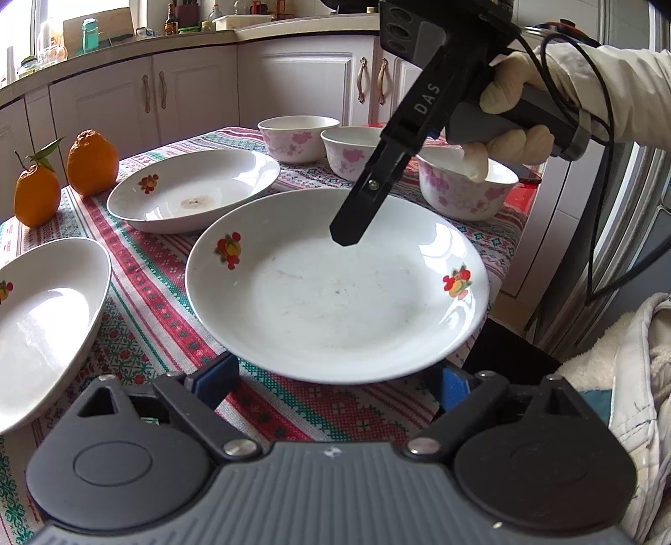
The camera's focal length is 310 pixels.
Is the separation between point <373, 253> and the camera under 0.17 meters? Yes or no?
no
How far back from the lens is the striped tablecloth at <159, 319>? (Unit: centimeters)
17.8 centimeters, roughly.
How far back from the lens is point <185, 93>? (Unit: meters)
Somewhere near 0.916 meters.
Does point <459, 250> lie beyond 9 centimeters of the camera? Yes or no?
yes
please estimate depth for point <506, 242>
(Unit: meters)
I'd say 0.265 meters.
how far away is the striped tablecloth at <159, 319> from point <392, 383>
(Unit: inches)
Around 5.7 inches, point to point.
